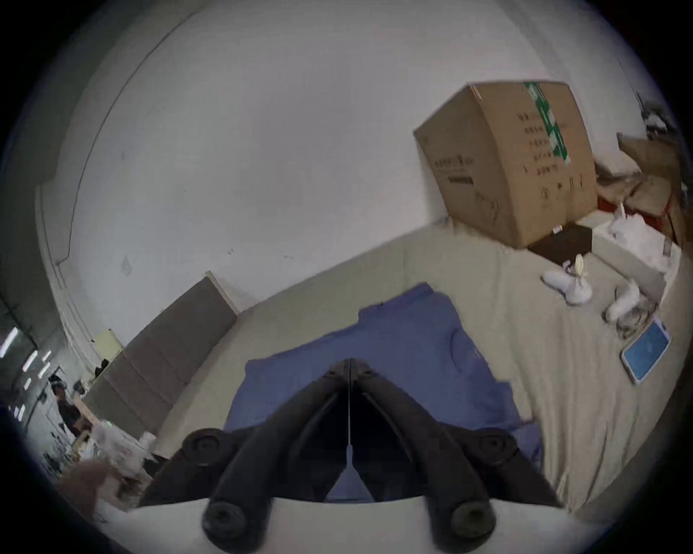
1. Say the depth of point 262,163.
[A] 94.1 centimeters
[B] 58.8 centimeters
[A] 94.1 centimeters
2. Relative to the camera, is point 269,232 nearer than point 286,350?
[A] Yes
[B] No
[B] No
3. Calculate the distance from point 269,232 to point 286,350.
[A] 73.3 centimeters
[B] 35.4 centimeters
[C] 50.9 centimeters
[A] 73.3 centimeters
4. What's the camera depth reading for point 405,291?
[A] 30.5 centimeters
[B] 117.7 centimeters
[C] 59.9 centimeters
[C] 59.9 centimeters
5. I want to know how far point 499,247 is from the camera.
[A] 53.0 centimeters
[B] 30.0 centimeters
[A] 53.0 centimeters
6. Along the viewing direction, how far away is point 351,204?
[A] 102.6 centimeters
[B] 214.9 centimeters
[A] 102.6 centimeters
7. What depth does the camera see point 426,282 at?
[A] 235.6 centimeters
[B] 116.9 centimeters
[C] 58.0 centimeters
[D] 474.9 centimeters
[C] 58.0 centimeters
